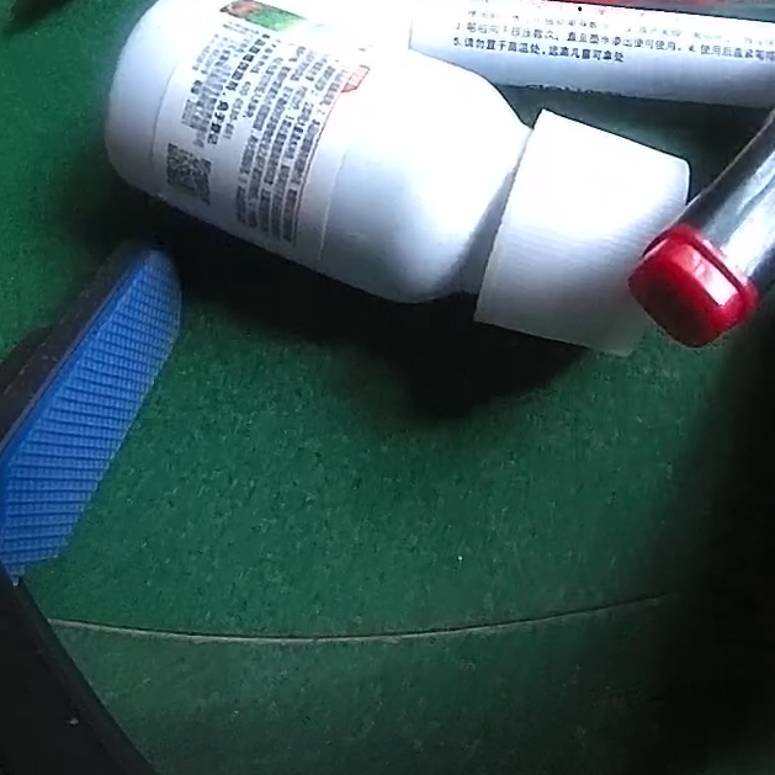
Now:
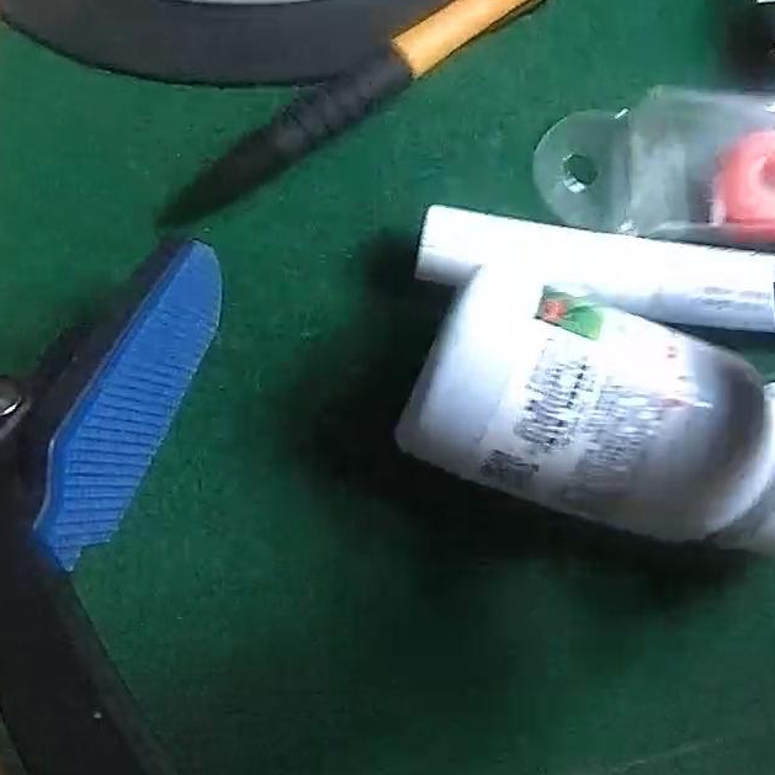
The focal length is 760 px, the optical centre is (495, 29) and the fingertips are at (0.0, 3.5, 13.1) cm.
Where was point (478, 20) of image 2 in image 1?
out of view
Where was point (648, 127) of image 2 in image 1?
out of view
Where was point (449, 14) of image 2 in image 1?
out of view
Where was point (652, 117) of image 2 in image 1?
out of view
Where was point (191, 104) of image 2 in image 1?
out of view
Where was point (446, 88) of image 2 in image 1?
out of view
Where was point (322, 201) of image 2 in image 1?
out of view
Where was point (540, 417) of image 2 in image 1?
[204, 99]
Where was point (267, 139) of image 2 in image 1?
out of view
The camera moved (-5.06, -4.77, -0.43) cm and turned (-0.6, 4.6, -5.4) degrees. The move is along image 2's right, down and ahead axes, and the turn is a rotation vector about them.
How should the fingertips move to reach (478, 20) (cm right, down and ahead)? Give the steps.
Match in image 1: out of view, so can't triangulate
Depth ≈ 15.6 cm
Right of the camera = (x - centre x) * depth / focal length = (478 - 495) * 15.6 / 760 = -0.3 cm
Down from the camera = (y - centre y) * depth / focal length = (20 - 29) * 15.6 / 760 = -0.2 cm
Offset = (right, down, depth) - fingertips = (-0.3, -0.2, 15.6) - (0.0, 3.5, 13.1) = (-0.3, -3.7, 2.5) cm
Would the fingertips close on that exact spot? no
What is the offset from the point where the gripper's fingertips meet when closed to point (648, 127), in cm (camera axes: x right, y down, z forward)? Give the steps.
Match in image 1: out of view, so can't triangulate
Depth ≈ 14.4 cm
Right of the camera = (x - centre x) * depth / focal length = (648 - 495) * 14.4 / 760 = 2.9 cm
Down from the camera = (y - centre y) * depth / focal length = (127 - 29) * 14.4 / 760 = 1.9 cm
Offset = (right, down, depth) - fingertips = (2.9, 1.9, 14.4) - (0.0, 3.5, 13.1) = (2.9, -1.6, 1.3) cm
Would the fingertips close on that exact spot? no
